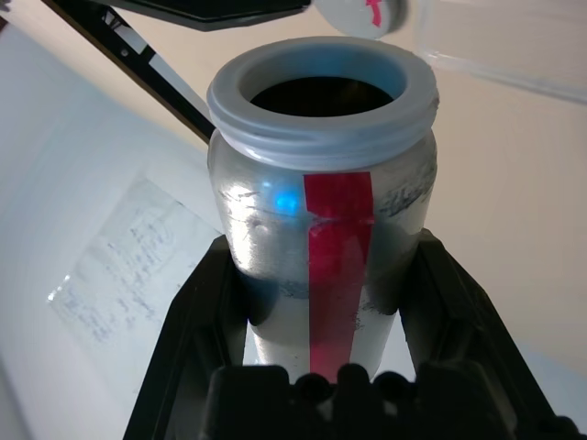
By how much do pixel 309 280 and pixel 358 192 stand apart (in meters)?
0.025

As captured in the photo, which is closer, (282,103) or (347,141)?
(347,141)

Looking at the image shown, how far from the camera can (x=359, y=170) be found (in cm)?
6.5

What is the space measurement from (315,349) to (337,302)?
0.022 m

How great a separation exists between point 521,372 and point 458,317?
1.4cm

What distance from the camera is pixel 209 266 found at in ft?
0.311

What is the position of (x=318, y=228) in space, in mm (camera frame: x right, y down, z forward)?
(5, 1, 69)

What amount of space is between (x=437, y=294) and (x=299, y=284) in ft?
0.102

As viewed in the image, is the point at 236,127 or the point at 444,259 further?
the point at 444,259

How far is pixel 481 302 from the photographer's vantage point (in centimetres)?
7.9

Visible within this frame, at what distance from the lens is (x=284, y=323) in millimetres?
94

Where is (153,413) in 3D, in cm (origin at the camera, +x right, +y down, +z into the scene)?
(-2.4, 3.3, 6.1)

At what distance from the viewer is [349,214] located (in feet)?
0.222

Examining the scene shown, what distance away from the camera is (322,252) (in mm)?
74

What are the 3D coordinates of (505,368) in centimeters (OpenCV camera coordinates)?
(3.9, 2.7, 6.6)

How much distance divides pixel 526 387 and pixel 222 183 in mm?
68

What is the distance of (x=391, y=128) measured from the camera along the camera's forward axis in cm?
6.2

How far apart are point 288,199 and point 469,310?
0.150 ft

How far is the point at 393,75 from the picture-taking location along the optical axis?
78 millimetres

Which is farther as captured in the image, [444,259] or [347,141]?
[444,259]

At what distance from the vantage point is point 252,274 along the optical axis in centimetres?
8.7
